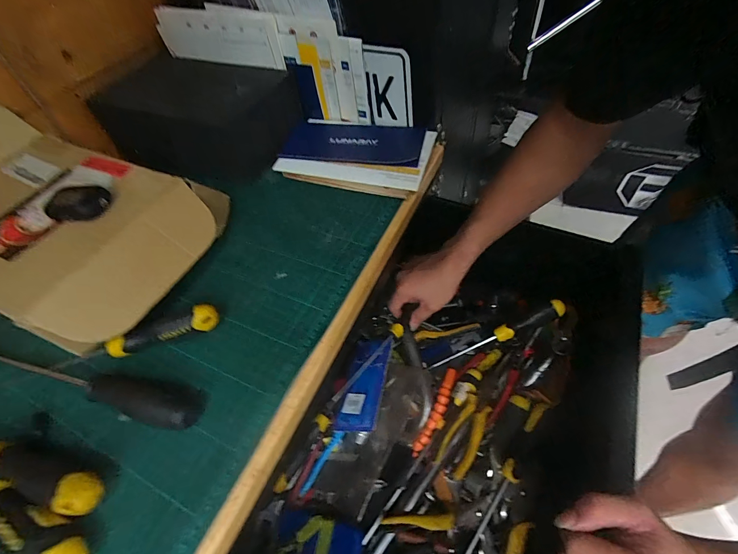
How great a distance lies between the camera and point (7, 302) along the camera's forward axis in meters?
0.302

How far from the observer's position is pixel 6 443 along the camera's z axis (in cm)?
28.2

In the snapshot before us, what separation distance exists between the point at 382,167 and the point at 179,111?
1.069ft

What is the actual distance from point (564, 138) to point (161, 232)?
19.08 inches

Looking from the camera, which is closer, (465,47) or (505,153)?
(465,47)

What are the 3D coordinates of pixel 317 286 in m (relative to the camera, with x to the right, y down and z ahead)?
(-0.058, 0.011, 0.379)

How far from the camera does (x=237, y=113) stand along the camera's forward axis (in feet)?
1.719

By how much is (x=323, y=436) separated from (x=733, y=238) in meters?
0.617

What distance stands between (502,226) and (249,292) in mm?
345

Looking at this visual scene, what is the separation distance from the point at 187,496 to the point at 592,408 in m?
0.539

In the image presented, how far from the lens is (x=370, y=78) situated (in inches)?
18.99

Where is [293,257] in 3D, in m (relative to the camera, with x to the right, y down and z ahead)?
(-0.092, -0.023, 0.410)

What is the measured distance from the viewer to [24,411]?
1.016 ft

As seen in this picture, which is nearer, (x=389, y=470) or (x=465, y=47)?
(x=389, y=470)

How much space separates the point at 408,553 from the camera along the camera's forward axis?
428 mm

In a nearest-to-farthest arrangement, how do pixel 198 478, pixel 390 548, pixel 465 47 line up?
pixel 198 478 → pixel 390 548 → pixel 465 47

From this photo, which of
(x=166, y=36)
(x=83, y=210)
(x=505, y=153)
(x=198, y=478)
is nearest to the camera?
(x=198, y=478)

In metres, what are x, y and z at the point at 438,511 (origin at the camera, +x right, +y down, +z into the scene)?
(0.101, 0.340, 0.488)

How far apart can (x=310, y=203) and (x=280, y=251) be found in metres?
0.085

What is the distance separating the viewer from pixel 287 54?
1.607 feet

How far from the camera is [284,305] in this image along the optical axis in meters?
0.368

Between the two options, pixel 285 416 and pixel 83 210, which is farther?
pixel 83 210

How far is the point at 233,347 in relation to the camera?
1.115ft
